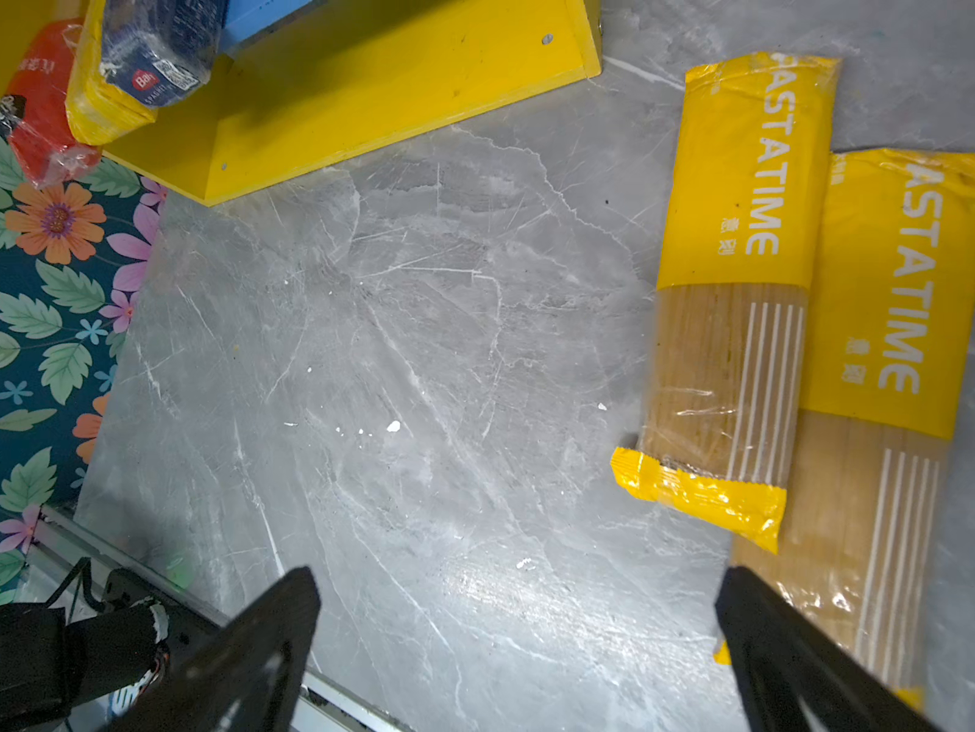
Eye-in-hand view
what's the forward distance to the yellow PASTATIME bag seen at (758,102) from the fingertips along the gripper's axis Estimated 22 cm.
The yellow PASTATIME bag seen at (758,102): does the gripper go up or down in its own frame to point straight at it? It's up in the gripper's frame.
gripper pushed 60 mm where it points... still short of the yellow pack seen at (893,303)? Yes.
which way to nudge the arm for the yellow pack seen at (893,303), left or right Pretty sure it's right.
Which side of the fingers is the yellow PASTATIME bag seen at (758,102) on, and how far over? 15 cm to the right.
